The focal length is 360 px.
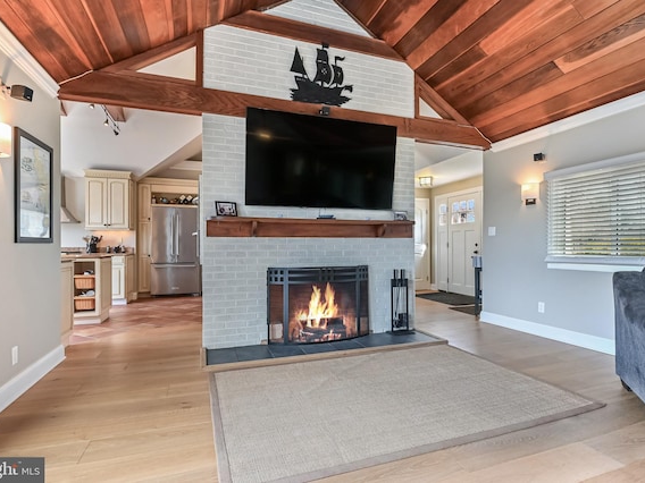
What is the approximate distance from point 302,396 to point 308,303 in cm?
133

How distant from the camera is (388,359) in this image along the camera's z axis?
10.7 ft

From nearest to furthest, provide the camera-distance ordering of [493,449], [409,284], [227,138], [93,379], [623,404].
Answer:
[493,449] → [623,404] → [93,379] → [227,138] → [409,284]

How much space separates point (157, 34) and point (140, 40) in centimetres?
15

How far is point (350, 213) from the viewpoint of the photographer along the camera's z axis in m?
4.01

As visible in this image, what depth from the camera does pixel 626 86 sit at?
10.4 ft

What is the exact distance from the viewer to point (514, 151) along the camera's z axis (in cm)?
451

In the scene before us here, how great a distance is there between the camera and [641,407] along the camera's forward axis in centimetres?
229

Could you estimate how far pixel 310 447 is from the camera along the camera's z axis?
1.86 metres

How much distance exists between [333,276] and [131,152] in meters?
4.54

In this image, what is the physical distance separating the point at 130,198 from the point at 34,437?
212 inches

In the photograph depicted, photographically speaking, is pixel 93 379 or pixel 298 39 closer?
pixel 93 379

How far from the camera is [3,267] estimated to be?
7.95 feet

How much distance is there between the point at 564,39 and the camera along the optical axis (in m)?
3.03

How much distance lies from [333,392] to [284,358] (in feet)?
2.61

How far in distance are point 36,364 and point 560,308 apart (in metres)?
4.94

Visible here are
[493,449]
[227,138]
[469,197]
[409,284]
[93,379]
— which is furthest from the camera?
[469,197]

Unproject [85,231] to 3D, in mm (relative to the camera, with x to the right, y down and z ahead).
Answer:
(-4367, -177, 6812)

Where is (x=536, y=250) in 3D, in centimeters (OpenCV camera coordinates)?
(252, 10, 424)

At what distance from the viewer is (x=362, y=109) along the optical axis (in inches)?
159

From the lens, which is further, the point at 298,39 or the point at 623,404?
the point at 298,39

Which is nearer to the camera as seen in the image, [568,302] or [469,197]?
[568,302]

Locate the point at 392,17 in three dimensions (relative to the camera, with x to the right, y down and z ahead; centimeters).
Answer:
(72, -230, 372)
